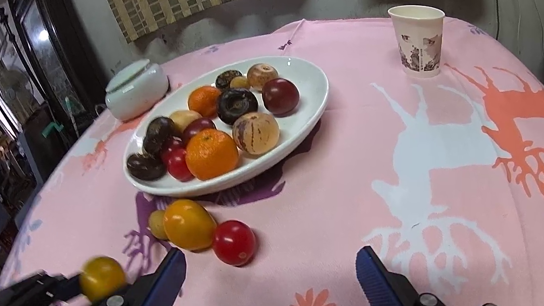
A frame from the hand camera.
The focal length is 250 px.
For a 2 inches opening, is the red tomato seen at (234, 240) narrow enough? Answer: Yes.
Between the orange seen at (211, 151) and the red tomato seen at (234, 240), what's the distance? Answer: 3.1 inches.
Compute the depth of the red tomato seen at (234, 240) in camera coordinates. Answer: 6.3 inches.
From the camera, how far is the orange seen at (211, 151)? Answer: 7.7 inches.
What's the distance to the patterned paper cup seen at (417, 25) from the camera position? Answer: 7.8 inches.
